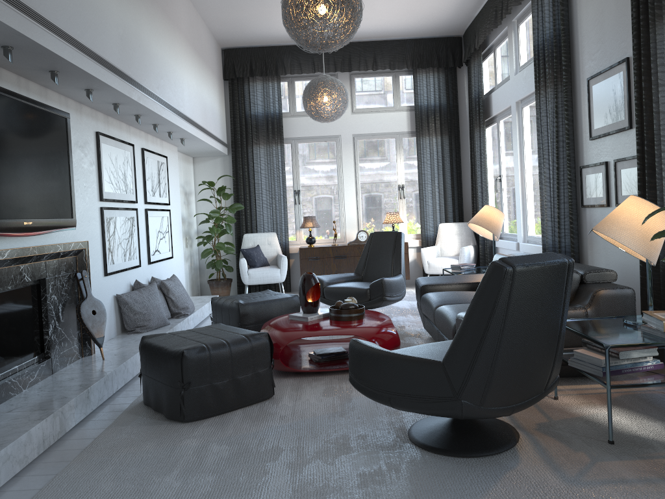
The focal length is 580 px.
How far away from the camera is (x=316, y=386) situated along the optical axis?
11.1 feet

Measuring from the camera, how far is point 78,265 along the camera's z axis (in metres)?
3.80

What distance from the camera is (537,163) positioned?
5.66 meters

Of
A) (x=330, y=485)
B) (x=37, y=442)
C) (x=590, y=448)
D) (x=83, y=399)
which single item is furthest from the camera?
(x=83, y=399)

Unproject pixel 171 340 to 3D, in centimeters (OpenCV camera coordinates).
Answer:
(-87, 62, 313)

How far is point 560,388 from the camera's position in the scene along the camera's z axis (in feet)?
10.2

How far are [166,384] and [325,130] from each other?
17.6ft

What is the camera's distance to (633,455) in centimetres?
224

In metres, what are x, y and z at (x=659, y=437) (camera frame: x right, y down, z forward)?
(1.37, 0.88, 2.41)

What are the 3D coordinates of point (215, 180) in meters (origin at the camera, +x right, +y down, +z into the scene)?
(-1.59, -0.63, 7.81)

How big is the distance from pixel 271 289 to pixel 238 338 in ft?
15.2

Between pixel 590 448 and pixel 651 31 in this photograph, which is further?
pixel 651 31

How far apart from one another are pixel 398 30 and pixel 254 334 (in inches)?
211

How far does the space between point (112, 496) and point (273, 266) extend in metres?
5.25

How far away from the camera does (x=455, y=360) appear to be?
2.13m

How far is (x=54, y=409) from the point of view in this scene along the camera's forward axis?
2731 mm

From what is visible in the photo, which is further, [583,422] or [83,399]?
[83,399]

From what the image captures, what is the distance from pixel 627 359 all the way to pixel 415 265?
537cm

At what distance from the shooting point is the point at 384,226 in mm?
7863

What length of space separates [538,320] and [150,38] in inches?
147

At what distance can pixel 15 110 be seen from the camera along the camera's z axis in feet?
9.81

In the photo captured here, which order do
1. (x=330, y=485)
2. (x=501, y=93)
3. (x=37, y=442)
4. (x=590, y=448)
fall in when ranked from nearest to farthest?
1. (x=330, y=485)
2. (x=590, y=448)
3. (x=37, y=442)
4. (x=501, y=93)

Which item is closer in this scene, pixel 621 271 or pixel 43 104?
pixel 43 104
